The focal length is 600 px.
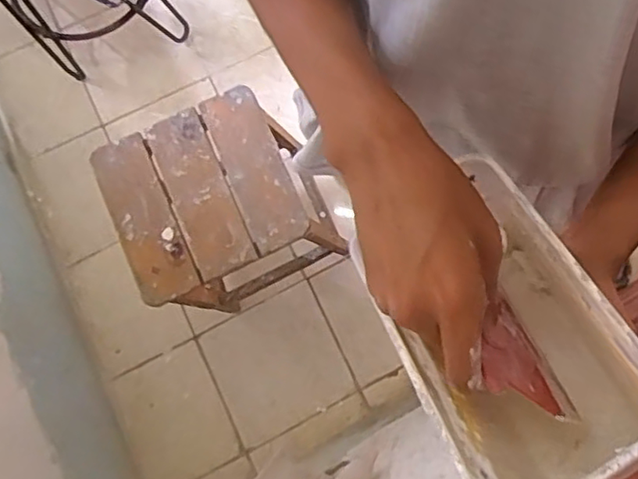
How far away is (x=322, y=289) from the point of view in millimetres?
1562

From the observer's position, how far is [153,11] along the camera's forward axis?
1.528 m

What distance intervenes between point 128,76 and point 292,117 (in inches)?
24.57

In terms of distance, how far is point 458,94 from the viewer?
0.382 m

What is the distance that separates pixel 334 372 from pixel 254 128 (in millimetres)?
715

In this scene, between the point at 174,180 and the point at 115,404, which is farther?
the point at 115,404

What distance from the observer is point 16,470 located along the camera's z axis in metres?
1.309

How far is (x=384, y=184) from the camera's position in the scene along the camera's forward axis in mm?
318

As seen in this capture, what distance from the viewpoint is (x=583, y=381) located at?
1.366 ft

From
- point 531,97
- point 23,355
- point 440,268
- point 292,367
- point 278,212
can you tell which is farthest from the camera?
point 292,367

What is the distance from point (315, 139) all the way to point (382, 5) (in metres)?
0.229

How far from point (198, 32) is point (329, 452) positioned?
113.6cm

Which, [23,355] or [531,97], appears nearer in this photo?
[531,97]

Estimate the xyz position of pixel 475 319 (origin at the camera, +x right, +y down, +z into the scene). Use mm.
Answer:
(81, 41, 305)

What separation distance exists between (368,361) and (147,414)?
542mm

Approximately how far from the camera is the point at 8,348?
1377 mm

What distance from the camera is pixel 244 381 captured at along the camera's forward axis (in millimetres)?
1576

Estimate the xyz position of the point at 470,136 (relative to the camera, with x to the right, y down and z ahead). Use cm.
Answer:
(10.9, -7.4, 41.5)

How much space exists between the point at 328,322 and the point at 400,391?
24.4cm

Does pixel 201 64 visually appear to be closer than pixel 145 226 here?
No

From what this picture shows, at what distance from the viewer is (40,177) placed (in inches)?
66.51

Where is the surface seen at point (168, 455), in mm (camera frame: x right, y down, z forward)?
(-341, 503, 1577)

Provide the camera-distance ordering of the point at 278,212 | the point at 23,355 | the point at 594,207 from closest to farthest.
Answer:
the point at 594,207 → the point at 278,212 → the point at 23,355
